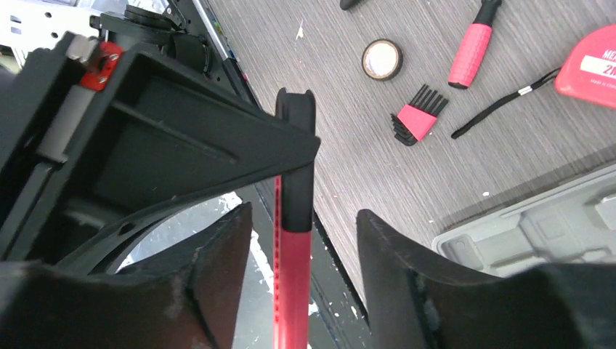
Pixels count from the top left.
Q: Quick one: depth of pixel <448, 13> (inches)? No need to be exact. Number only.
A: 12
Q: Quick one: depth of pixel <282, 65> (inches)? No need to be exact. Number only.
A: 16
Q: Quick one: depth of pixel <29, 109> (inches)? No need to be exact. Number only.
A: 4
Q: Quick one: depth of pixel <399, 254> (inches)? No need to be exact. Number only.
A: 3
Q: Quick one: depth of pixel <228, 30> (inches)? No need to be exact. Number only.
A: 17
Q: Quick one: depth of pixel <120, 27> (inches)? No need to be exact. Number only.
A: 13
